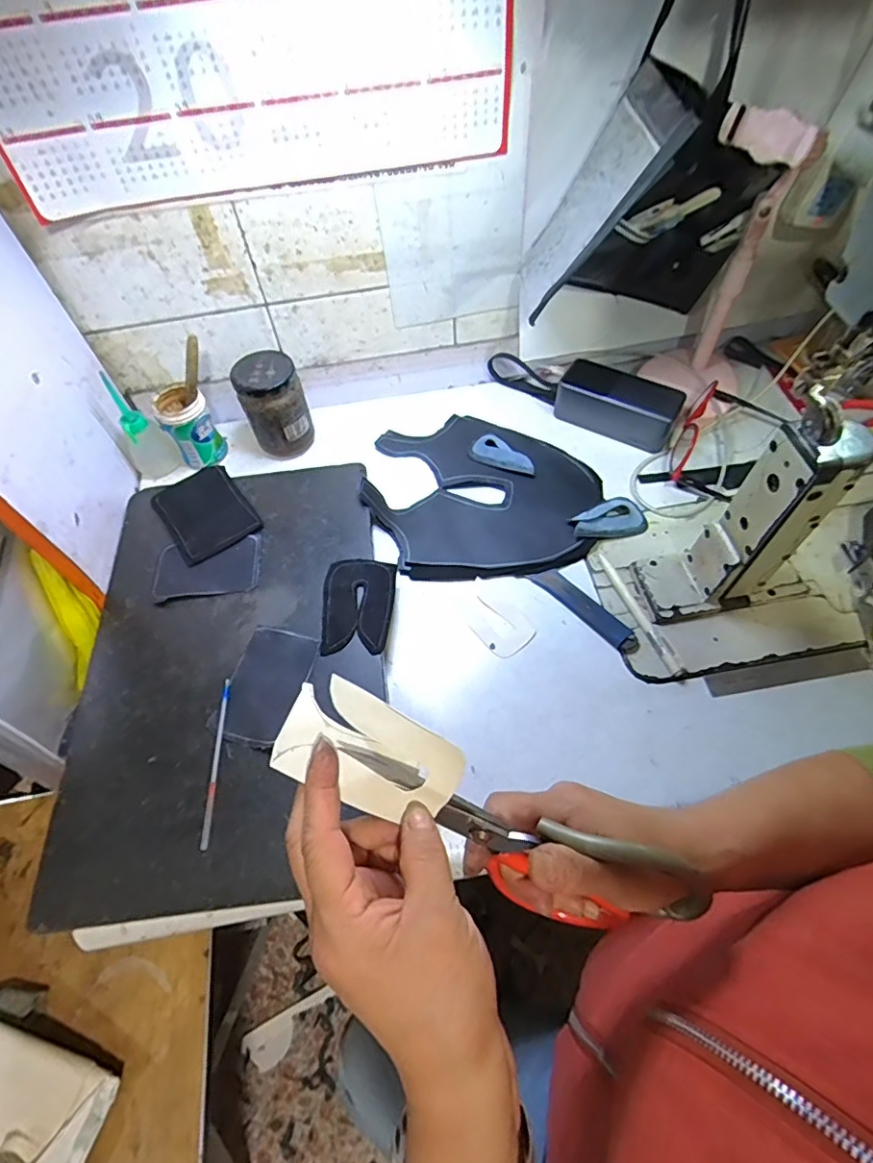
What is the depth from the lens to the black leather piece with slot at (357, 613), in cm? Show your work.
Opposite edges: (370, 560), (370, 654)
Real size parallel to the image plane ~ 8.4 cm
Apparent size = 654 - 560 = 94 px
Focal length ~ 540 px
Depth = focal length * real size / apparent size = 540 * 8.4 / 94 = 48.3 cm
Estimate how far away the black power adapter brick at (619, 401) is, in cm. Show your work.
Opposite edges: (559, 381), (675, 425)
Real size parallel to the image plane ~ 13.3 cm
Apparent size = sqrt((675 - 559)**2 + (425 - 381)**2) = 124 px
Depth = focal length * real size / apparent size = 540 * 13.3 / 124 = 57.9 cm
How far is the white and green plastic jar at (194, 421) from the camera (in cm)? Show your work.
Opposite edges: (170, 385), (211, 466)
Real size parallel to the image plane ~ 9.9 cm
Apparent size = sqrt((211 - 170)**2 + (466 - 385)**2) = 91 px
Depth = focal length * real size / apparent size = 540 * 9.9 / 91 = 58.7 cm
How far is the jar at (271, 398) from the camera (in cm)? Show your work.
Opposite edges: (253, 352), (297, 457)
Real size parallel to the image plane ~ 12.3 cm
Apparent size = sqrt((297 - 253)**2 + (457 - 352)**2) = 114 px
Depth = focal length * real size / apparent size = 540 * 12.3 / 114 = 58.3 cm
